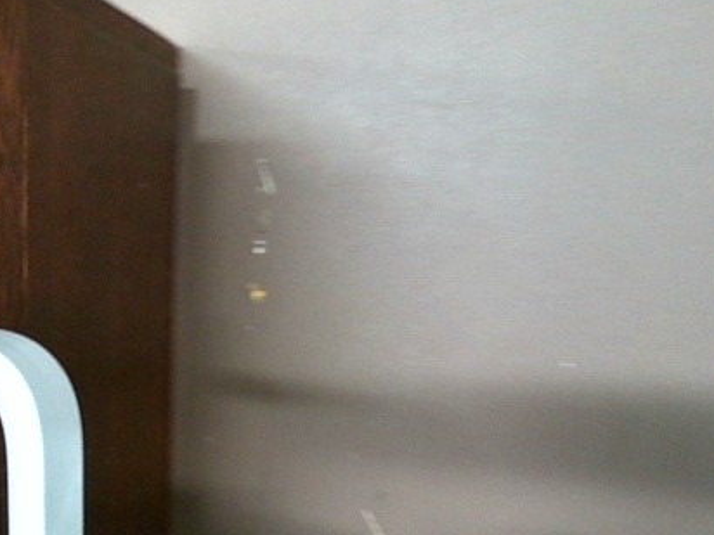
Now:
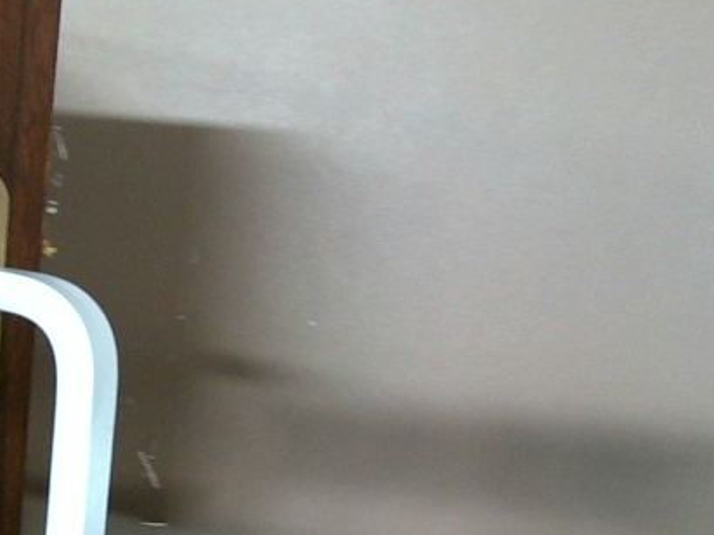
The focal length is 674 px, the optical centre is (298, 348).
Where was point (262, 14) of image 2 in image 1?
[501, 11]
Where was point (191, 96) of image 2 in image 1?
[417, 113]
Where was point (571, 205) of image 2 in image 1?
out of view
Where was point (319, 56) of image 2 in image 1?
[574, 53]
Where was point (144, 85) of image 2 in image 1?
[362, 105]
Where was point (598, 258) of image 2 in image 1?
out of view
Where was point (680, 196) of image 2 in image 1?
out of view
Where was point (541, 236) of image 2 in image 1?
out of view
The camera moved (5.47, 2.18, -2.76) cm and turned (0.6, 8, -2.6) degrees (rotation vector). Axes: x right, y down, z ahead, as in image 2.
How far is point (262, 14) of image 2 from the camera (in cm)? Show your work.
In image 1: (501, 11)
Lens distortion: small
Without the rotation = (501, 11) rotated by (-0.6, -8, 2.6) degrees = (415, 38)
Shift in x = 415 - 262 = 153 px
Pixels from centre = 415 - 298 = 117 px
Depth = (focal length × move right - pixels from centre × move ahead) / shift = (674 × 5.47 - 117 × (-2.76)) / 153 = (3686.78 - (-322.92)) / 153 = 4009.7 / 153 = 26.2 cm
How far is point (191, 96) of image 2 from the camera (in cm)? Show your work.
In image 1: (417, 113)
Lens distortion: small
Without the rotation = (417, 113) rotated by (-0.6, -8, 2.6) degrees = (332, 128)
Shift in x = 332 - 191 = 141 px
Pixels from centre = 332 - 298 = 34 px
Depth = (focal length × move right - pixels from centre × move ahead) / shift = (674 × 5.47 - 34 × (-2.76)) / 141 = (3686.78 - (-93.84)) / 141 = 3780.62 / 141 = 26.8 cm
